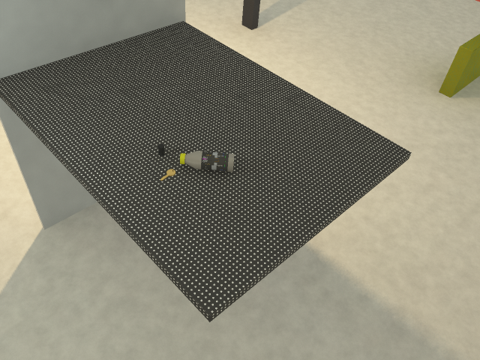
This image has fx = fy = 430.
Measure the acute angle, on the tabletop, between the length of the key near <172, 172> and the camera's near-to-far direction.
25°.
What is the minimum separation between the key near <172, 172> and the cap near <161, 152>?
0.064 metres.
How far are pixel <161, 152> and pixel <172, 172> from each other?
0.078 metres.
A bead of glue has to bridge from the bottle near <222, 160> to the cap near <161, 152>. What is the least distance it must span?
0.058 metres.
